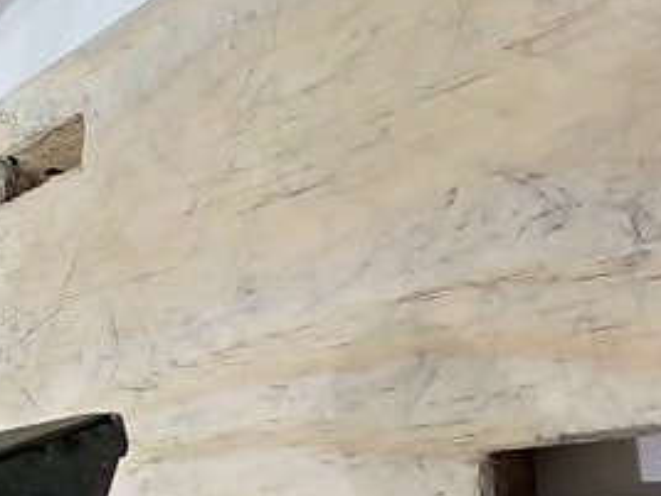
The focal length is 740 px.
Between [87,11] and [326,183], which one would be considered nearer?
[326,183]

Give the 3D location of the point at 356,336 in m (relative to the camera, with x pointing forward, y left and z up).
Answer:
(0.129, -0.004, -0.015)

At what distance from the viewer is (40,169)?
0.718ft

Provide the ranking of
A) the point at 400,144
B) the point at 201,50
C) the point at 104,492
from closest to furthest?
the point at 104,492, the point at 400,144, the point at 201,50

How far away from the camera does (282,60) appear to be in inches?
6.21

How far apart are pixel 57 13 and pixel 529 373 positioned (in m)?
0.195

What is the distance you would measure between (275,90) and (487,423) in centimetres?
8.0

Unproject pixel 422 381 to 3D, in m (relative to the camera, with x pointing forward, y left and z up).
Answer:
(0.118, -0.015, -0.021)

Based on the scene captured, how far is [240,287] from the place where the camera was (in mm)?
149

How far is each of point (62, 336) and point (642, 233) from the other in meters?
0.134

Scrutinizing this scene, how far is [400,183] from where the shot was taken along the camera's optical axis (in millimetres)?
131

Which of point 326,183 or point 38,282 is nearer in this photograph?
point 326,183

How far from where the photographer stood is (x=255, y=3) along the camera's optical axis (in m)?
0.167

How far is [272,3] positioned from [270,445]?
0.087 meters

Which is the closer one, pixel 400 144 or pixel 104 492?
pixel 104 492

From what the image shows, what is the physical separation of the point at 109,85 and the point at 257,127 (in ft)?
0.175

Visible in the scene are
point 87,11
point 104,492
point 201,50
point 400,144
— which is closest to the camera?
point 104,492

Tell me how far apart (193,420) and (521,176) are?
0.080m

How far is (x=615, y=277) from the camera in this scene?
0.339ft

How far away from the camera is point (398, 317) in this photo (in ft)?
0.409

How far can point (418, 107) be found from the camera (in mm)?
133

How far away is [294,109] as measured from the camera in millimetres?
152

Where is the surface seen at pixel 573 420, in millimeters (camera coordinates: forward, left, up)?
(101, -35, -24)
